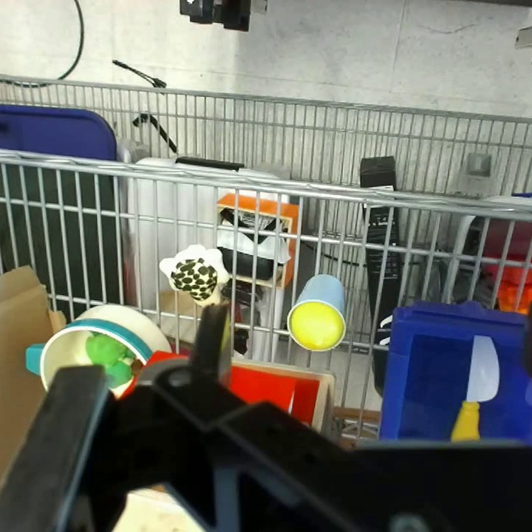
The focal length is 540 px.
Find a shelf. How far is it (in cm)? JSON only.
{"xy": [327, 192], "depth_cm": 48.4}
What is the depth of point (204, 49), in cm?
113.9
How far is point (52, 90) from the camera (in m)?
1.230
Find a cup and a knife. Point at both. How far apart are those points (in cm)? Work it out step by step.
Cup: at (319, 311), depth: about 43.9 cm
Knife: at (483, 373), depth: about 49.1 cm
Gap across the image: about 16.4 cm
Depth gap = 49.1 - 43.9 = 5.2 cm
Total distance = sqrt(gap across the image^2 + depth gap^2) = sqrt(16.4^2 + 5.2^2) = 17.2 cm
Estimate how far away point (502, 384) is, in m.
0.491
